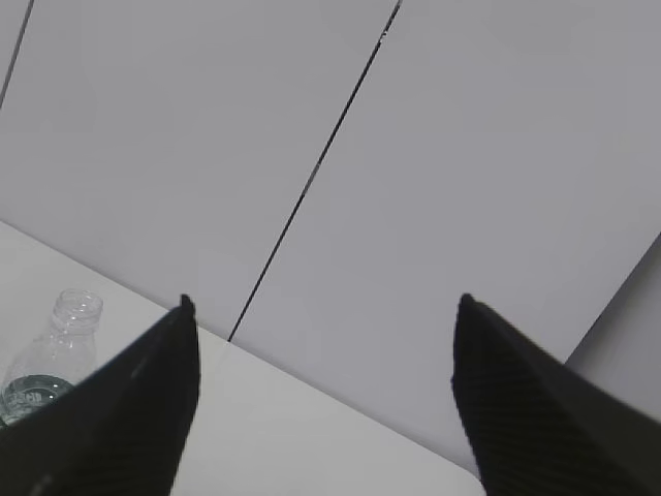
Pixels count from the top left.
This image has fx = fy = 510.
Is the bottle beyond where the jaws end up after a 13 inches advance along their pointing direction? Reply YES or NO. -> NO.
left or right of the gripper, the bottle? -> Left.
